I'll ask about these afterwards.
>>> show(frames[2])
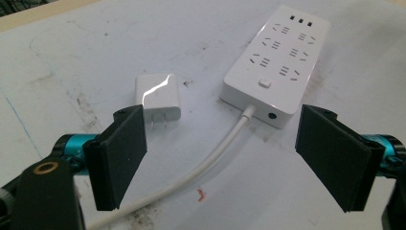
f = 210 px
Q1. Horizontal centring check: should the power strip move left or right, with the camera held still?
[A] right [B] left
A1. B

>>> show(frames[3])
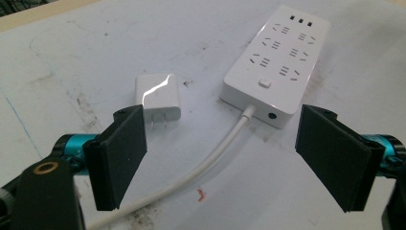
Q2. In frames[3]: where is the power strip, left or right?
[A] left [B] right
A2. B

